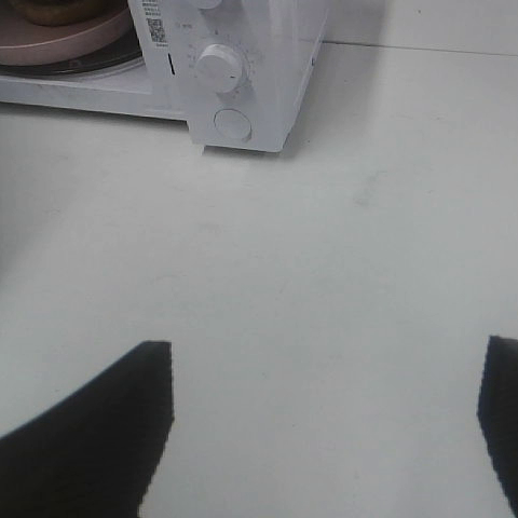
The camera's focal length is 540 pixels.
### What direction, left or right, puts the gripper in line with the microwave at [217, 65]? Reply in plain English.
Horizontally, the microwave at [217, 65] is offset from the gripper to the left.

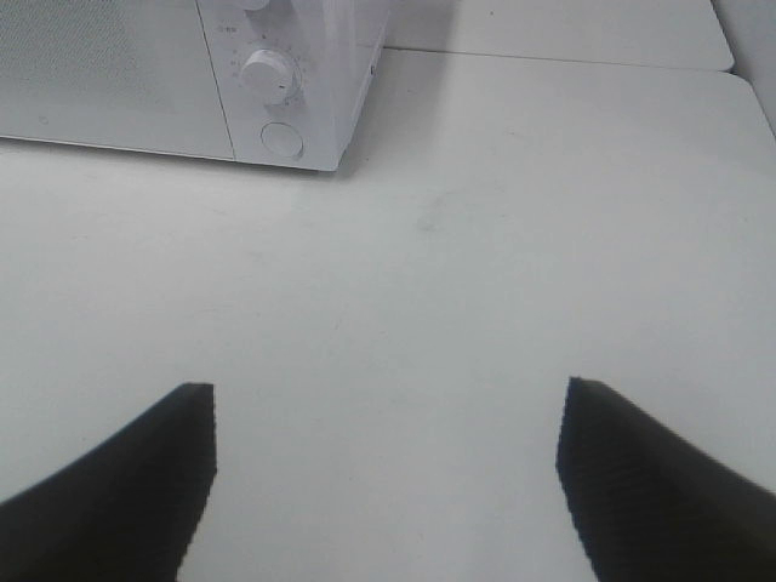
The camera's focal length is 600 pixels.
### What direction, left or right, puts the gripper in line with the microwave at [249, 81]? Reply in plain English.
Horizontally, the microwave at [249, 81] is offset from the gripper to the left.

